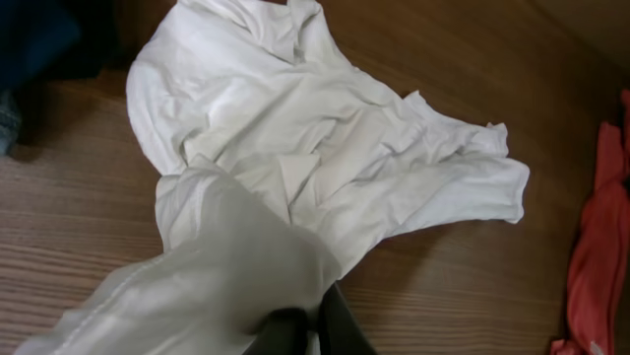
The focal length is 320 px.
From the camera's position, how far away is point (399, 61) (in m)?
0.416

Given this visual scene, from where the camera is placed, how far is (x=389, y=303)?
392mm

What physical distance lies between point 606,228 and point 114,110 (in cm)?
81.1

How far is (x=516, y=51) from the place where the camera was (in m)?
0.528

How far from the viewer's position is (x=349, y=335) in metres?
0.061

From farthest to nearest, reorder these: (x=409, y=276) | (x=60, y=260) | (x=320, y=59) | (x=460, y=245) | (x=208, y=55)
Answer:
1. (x=460, y=245)
2. (x=409, y=276)
3. (x=320, y=59)
4. (x=208, y=55)
5. (x=60, y=260)

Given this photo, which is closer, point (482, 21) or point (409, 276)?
point (409, 276)

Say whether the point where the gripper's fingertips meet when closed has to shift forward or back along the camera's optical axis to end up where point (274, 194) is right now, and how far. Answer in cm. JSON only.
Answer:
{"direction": "forward", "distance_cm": 22.4}

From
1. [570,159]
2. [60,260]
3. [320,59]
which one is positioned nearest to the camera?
[60,260]

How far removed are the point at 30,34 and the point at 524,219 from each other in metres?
0.629

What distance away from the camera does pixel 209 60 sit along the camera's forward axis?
30.2cm

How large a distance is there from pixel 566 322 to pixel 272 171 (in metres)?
0.602

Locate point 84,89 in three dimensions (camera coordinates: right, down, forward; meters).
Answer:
(-0.194, -0.074, 0.265)

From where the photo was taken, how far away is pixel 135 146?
0.279m

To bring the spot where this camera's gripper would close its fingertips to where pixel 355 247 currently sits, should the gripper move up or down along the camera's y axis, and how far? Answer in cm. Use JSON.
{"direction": "down", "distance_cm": 4.2}

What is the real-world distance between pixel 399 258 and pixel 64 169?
358 mm

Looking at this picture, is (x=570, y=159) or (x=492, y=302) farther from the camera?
(x=570, y=159)

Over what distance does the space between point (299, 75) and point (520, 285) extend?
47.5 centimetres

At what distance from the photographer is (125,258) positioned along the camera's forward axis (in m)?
0.272

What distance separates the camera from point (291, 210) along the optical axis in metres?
0.333

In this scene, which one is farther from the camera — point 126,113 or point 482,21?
point 482,21

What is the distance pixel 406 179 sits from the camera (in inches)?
15.21

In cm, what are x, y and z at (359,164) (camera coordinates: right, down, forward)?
(4.9, -1.6, 35.7)

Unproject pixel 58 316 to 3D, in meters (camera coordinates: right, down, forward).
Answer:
(-0.204, 0.109, 0.250)

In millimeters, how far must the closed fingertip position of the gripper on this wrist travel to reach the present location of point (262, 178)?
230

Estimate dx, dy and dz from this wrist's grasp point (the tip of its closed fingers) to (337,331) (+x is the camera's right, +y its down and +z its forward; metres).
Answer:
(0.005, -0.004, -0.033)

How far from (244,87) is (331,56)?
10.9 cm
